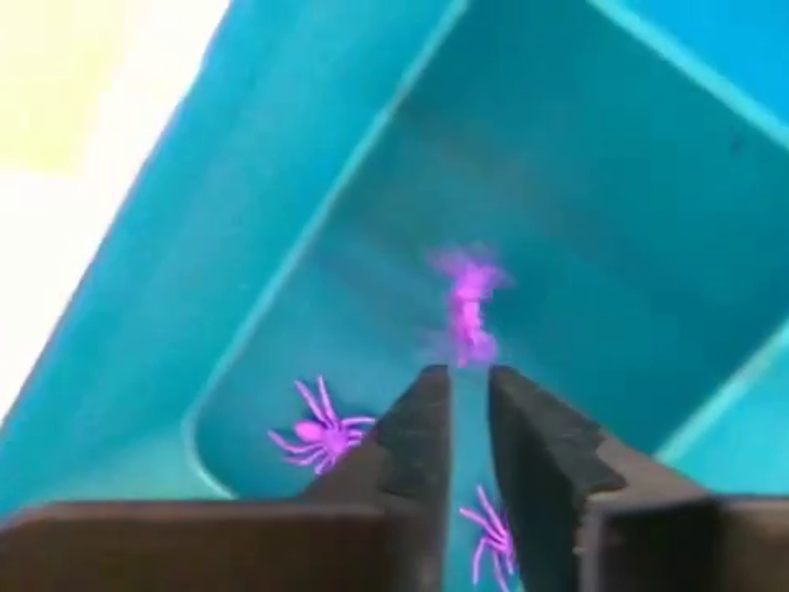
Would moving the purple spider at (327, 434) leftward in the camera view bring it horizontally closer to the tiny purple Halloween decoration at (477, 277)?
no
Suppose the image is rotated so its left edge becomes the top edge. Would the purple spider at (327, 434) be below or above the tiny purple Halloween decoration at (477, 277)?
above
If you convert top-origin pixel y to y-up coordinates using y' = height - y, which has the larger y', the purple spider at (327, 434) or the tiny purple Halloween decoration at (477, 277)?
the tiny purple Halloween decoration
